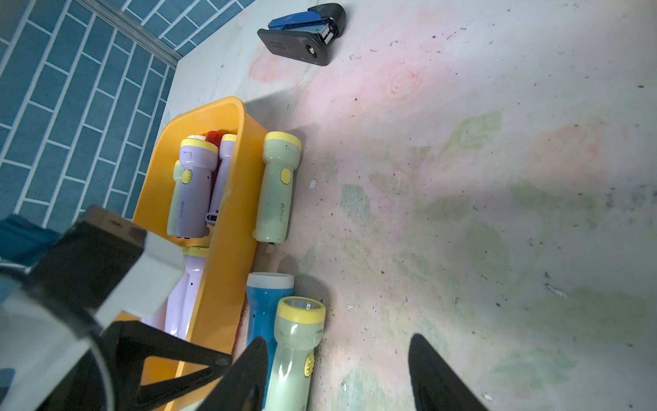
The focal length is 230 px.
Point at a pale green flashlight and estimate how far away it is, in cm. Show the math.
Pixel: (299, 313)
Opposite edges: (275, 352), (314, 358)
Size in pixels = √((314 - 275)² + (358 - 352)²) = 39 px
Physical size ≈ 3.5 cm
Depth = focal length · physical size / size in pixels = 230 · 3.5 / 39 = 20.6 cm
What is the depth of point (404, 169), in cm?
22.4
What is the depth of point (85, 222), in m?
0.090
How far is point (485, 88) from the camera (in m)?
0.202
